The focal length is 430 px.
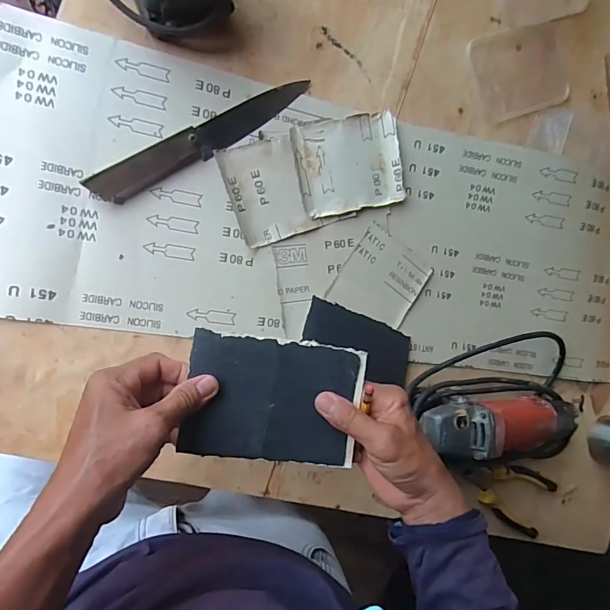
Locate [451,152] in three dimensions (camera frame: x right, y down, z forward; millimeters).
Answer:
(194, -202, 581)

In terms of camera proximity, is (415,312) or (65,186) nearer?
(65,186)

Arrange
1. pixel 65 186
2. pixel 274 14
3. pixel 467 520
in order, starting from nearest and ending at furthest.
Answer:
pixel 467 520 → pixel 65 186 → pixel 274 14

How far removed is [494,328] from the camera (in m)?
0.627

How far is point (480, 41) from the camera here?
0.621m

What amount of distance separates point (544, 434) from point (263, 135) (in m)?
0.528

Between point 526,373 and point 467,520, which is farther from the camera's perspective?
point 526,373

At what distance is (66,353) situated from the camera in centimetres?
43.6

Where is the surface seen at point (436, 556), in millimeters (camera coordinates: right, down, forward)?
(107, 205, 348)

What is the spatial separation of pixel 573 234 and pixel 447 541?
0.479 metres

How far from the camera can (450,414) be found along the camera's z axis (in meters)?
0.519

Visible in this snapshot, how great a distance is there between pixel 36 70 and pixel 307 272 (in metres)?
0.348

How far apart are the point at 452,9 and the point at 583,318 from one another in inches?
18.91

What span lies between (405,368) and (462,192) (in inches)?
9.94

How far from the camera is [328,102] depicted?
533 mm

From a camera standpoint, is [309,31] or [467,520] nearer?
[467,520]

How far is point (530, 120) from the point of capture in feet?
2.160

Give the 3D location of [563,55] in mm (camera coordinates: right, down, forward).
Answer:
(393, -379, 672)

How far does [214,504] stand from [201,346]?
0.345 meters

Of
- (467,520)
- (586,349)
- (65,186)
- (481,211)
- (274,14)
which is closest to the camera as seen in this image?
(467,520)

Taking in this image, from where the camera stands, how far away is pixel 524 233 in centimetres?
61.3

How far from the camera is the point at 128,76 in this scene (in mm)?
454

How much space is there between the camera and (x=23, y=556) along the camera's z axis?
0.245m
